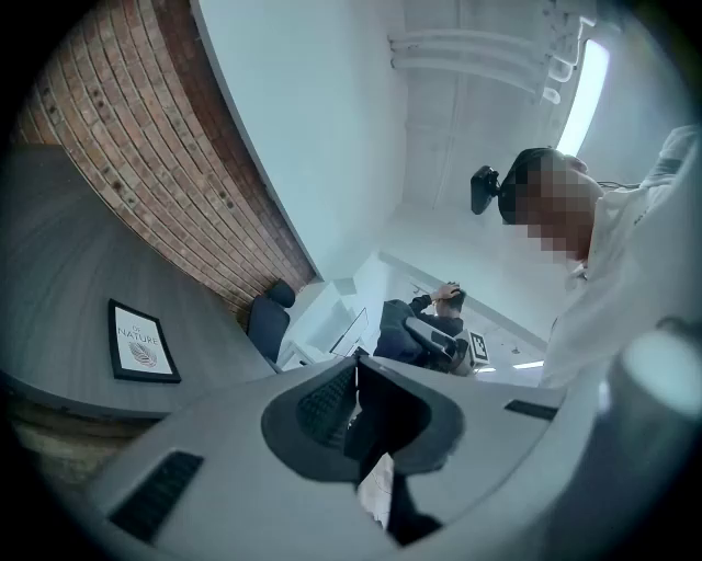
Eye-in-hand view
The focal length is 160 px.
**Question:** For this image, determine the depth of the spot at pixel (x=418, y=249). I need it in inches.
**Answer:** About 71.3 in.

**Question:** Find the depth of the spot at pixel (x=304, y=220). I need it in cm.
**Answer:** About 107.1 cm.

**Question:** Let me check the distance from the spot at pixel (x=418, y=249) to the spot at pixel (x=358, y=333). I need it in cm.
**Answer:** About 198.7 cm.

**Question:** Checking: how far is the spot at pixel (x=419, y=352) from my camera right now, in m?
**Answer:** About 0.253 m.

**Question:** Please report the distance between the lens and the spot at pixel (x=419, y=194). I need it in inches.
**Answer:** About 82.1 in.

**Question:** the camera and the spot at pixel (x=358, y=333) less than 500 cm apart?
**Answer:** Yes.

